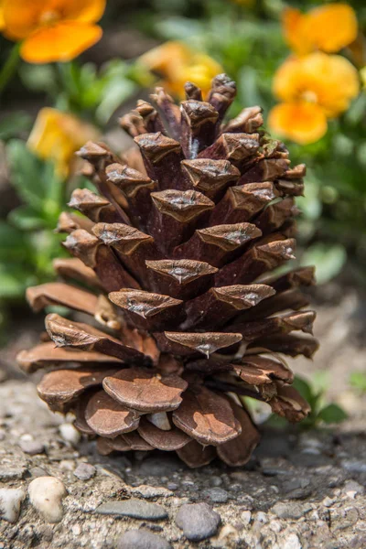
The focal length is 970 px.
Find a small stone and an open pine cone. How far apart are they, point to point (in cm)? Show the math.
Small stone: at (134, 510), depth ≈ 25.1 cm
Open pine cone: at (177, 284), depth ≈ 26.5 cm
Gap in the image plane ≈ 6.0 cm
Depth gap = 26.5 - 25.1 = 1.4 cm
Distance = √(gap in the image plane² + depth gap²) = √(6.0² + 1.4²) = 6.2 cm
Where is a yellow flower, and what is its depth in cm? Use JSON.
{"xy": [311, 94], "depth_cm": 40.2}
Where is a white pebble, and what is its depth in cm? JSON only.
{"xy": [48, 497], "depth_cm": 25.2}
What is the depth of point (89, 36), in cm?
39.1
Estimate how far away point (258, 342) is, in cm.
28.9
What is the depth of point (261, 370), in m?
0.27
